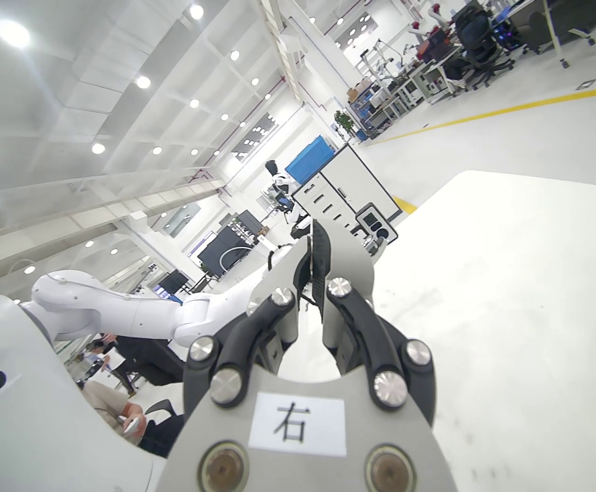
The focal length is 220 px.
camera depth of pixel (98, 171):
139.2 inches.
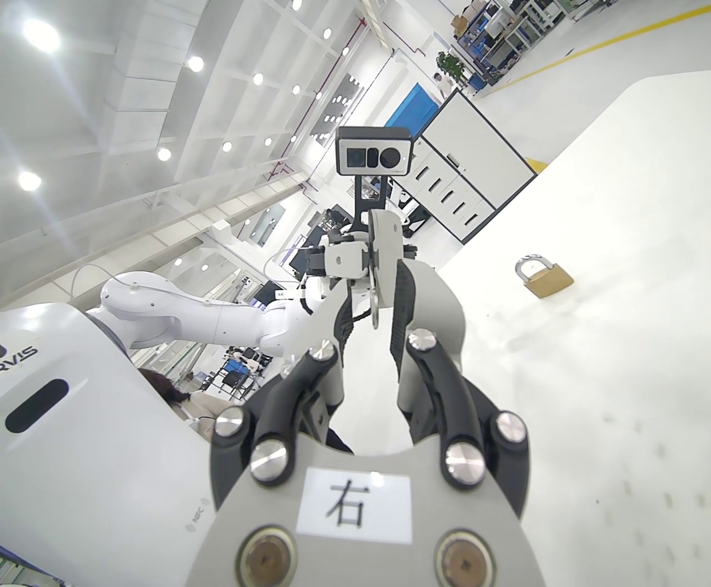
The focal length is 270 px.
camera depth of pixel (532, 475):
8.6 inches.
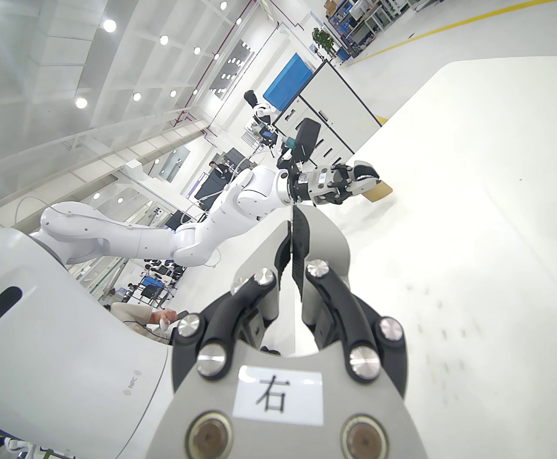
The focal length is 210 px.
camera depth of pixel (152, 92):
170.4 inches.
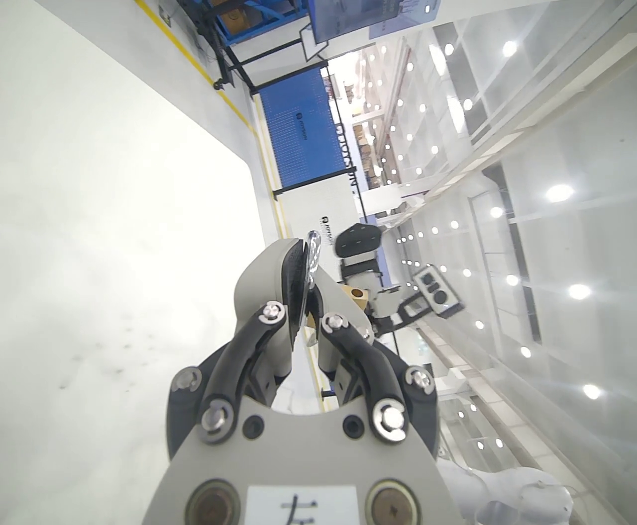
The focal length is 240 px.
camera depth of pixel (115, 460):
8.0 inches.
